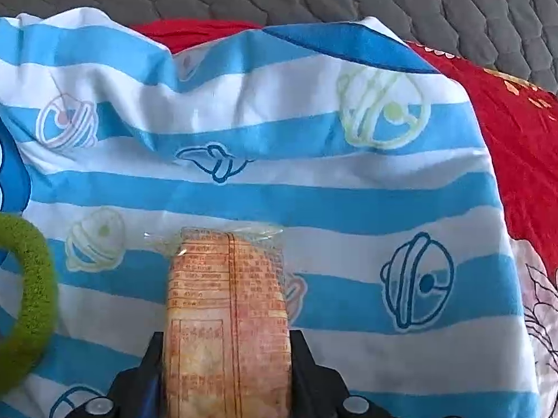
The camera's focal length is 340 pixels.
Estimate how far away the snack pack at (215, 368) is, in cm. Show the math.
True span ~ 3.7 cm
Edge pixels: (163, 368), (290, 368)
Span in the image = 290 - 163 = 127 px
Distance = focal length * true span / span in the image = 340 * 3.7 / 127 = 9.9 cm
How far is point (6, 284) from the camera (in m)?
0.14
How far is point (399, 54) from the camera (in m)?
0.10
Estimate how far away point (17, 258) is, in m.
0.14
